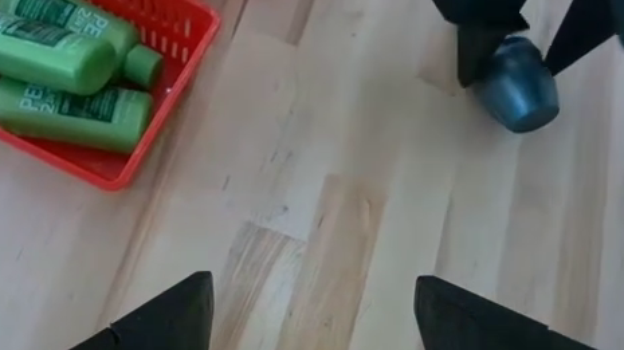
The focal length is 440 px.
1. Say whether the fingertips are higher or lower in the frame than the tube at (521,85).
lower
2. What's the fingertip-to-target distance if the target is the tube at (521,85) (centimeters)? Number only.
25.5
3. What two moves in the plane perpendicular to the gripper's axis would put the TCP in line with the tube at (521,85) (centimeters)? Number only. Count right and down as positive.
[15.1, -4.0]
